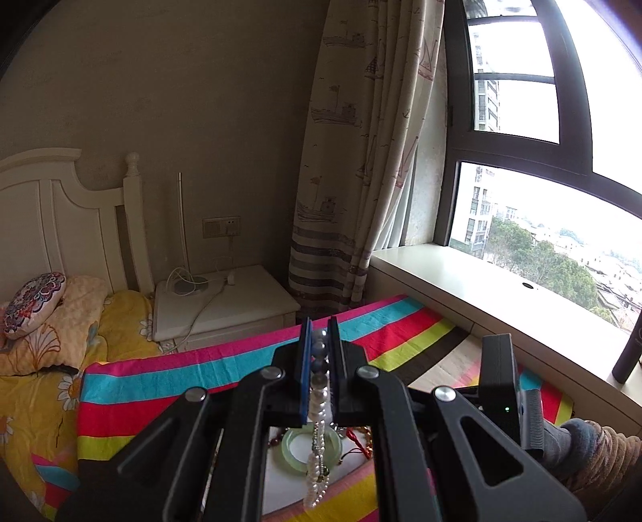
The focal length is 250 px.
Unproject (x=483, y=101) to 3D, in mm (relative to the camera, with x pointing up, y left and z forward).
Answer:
(667, -670, 680)

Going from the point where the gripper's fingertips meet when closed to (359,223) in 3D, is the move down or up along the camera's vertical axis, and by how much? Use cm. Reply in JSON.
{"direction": "up", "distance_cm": 16.6}

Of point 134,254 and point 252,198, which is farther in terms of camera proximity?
point 252,198

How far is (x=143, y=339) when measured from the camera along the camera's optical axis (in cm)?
61.1

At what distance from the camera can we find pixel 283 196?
3.745 ft

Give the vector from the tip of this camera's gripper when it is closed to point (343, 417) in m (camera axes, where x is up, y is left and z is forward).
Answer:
(-0.012, -0.007, -0.066)

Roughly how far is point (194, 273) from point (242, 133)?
65.2 centimetres

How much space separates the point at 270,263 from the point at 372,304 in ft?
2.329

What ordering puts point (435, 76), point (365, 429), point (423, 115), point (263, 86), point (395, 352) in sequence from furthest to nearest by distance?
point (263, 86), point (435, 76), point (423, 115), point (395, 352), point (365, 429)

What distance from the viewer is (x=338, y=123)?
0.812 metres

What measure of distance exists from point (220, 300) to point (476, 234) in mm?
1059

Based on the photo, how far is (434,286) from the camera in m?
0.609

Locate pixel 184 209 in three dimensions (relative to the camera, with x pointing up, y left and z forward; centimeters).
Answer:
(22.8, 56.8, 91.2)

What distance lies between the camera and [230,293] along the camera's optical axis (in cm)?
90.4

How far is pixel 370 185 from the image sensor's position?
0.699m

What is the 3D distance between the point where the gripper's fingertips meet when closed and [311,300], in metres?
0.841

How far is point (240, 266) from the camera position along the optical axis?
1142mm

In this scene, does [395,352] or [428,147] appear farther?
[428,147]

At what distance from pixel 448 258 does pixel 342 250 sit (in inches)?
15.80

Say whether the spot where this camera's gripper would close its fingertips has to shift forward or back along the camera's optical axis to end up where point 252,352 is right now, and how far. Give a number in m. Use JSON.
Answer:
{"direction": "forward", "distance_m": 0.308}

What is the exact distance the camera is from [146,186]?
0.783 m

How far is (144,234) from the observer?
2.651 feet

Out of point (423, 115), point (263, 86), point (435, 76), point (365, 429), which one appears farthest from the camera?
point (263, 86)

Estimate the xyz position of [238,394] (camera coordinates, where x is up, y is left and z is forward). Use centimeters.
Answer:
(-3.9, 2.4, 6.4)

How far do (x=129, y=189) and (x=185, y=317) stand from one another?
538mm

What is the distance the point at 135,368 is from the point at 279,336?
303 millimetres

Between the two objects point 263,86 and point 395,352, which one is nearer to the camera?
point 395,352
